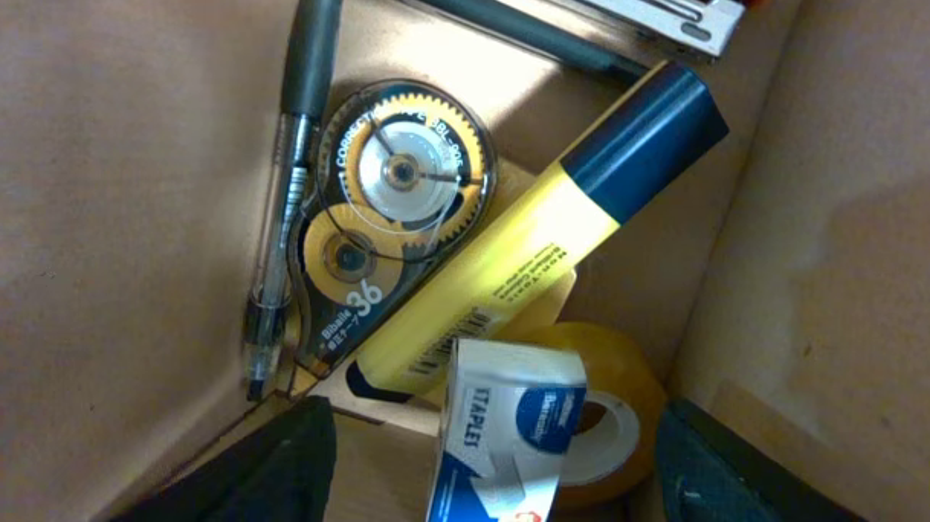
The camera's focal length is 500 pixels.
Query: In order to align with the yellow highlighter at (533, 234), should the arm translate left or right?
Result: right
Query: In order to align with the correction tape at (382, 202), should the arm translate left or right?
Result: left
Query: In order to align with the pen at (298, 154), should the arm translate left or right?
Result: left
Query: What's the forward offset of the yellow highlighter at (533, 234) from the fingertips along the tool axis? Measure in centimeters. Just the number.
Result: 3.7
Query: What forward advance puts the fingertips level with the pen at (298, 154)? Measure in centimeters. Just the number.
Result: 7.2
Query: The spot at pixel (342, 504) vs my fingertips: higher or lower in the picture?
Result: lower
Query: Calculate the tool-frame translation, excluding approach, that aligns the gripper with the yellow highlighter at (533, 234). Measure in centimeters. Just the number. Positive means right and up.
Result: 1.1, 2.3
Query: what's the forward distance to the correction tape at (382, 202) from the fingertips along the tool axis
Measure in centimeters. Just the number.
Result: 5.6
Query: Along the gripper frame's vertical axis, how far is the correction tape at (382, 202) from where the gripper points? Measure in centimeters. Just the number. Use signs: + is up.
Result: 2.4
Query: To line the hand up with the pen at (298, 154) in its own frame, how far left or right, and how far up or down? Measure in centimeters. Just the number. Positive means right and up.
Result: -5.7, 3.3
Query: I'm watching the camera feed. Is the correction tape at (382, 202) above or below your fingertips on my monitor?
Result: above
